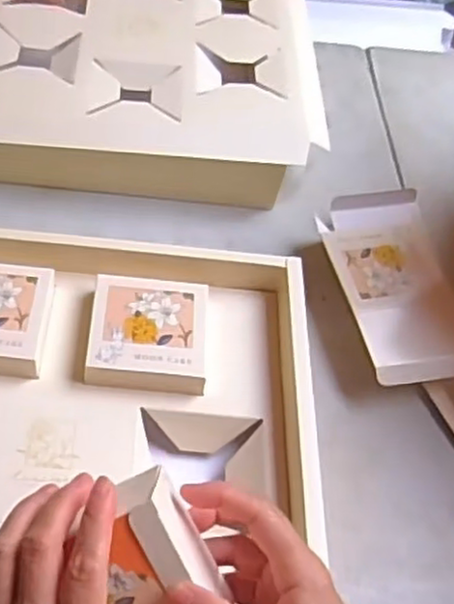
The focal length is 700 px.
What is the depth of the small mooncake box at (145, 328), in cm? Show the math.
Opposite edges: (88, 335), (205, 335)
Physical size: about 8.5 cm
Size in the image = 205 - 88 = 117 px
Depth = focal length * physical size / size in the image = 700 * 8.5 / 117 = 50.9 cm
